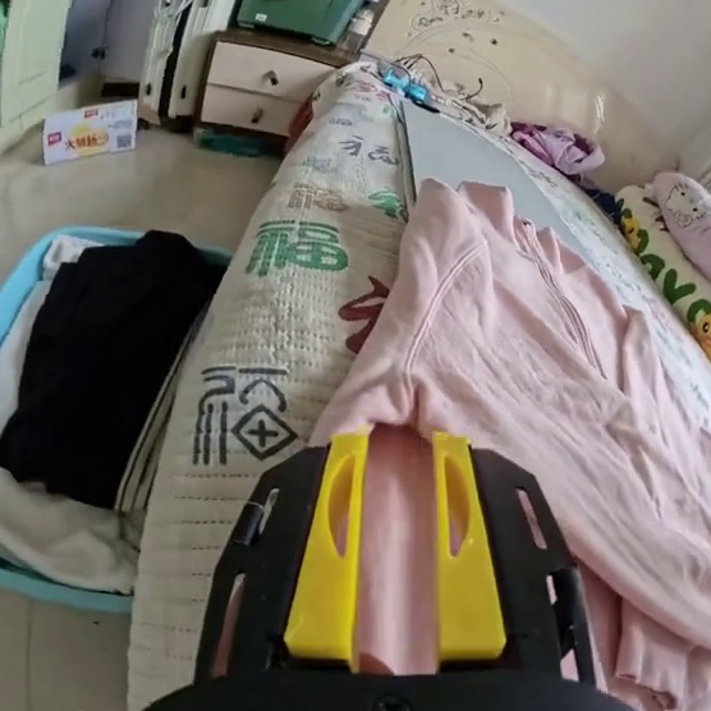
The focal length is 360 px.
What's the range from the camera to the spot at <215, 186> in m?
approximately 1.358 metres
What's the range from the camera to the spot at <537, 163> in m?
approximately 1.535 metres
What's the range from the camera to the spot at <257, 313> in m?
approximately 0.301 metres
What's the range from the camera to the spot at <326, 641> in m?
approximately 0.053 metres
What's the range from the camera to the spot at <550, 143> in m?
approximately 1.663 metres
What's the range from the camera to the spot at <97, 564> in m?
approximately 0.311 metres
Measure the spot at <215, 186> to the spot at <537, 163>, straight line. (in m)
approximately 1.473 metres
